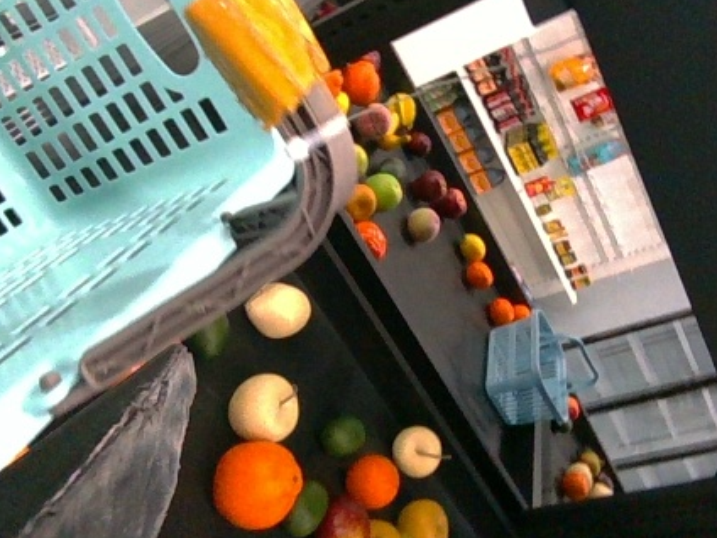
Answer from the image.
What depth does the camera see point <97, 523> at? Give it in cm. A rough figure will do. 8 cm
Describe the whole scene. The view is tilted and shows dark display shelves with scattered fruit, including oranges, pale pears and green fruit. A large light teal plastic basket fills the upper left, and a smaller blue basket sits farther away. Behind them are white shelves stocked with colorful packaged goods.
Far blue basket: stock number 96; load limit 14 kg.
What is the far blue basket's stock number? Stock number 96
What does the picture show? It shows a tilted view of a store-like area with fruit on dark shelves, plastic baskets and packaged goods on white shelving.
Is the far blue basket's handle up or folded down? The handle is sticking up away from the basket.
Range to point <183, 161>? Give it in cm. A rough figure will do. 45 cm
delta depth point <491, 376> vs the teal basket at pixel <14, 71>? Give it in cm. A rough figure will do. 122 cm
